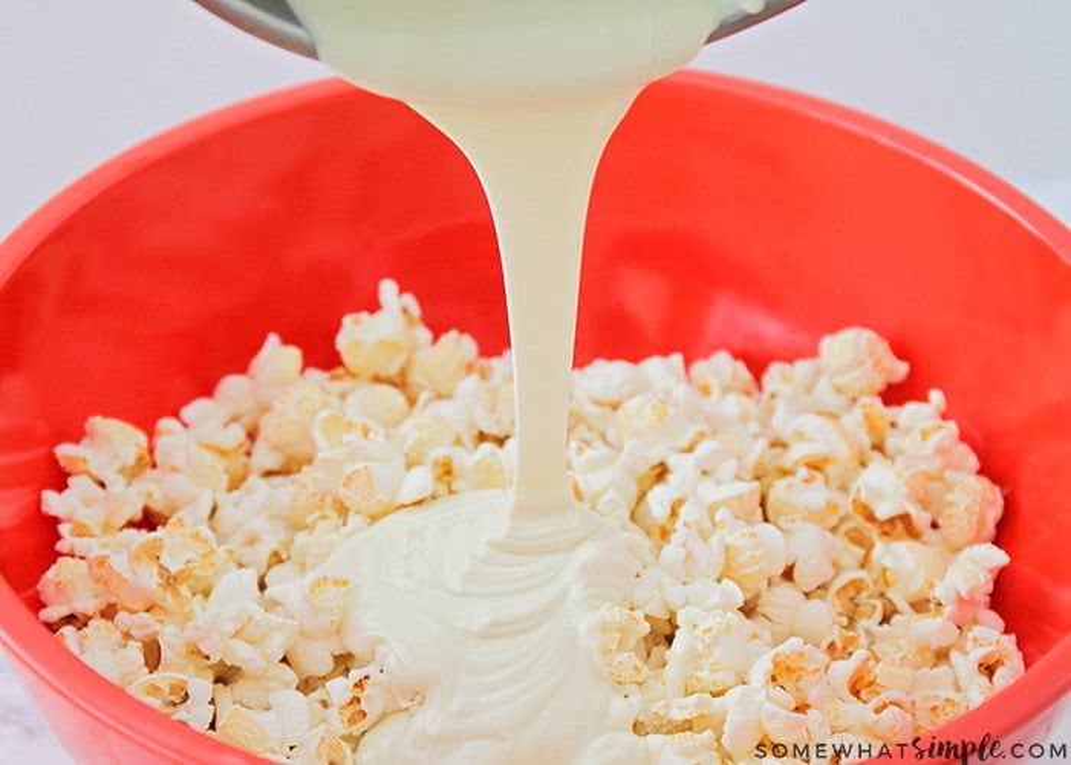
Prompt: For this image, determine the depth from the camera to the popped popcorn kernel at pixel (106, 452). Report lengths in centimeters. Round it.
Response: 59 cm

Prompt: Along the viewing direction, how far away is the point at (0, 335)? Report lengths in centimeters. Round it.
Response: 56 cm

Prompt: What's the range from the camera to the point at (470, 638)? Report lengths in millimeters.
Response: 543 mm

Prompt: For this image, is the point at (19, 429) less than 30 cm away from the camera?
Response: nope

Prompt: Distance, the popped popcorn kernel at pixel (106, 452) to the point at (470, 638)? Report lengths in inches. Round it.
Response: 4 in

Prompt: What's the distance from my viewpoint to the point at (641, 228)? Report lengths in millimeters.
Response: 645 mm

